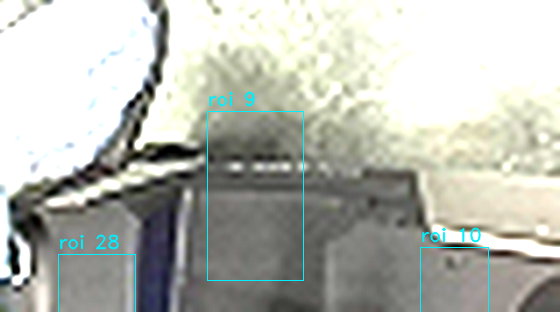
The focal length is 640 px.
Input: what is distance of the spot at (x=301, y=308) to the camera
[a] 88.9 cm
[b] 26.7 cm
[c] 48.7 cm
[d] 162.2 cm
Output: c
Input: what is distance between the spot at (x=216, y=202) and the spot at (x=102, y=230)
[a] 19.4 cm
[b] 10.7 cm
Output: b
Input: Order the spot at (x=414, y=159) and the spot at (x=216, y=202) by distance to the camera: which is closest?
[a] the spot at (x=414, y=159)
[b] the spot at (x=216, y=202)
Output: b
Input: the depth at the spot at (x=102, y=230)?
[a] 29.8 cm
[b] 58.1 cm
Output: b
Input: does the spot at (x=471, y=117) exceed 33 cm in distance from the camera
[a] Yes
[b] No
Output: a
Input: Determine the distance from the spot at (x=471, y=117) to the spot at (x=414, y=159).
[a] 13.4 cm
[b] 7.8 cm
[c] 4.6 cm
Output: b
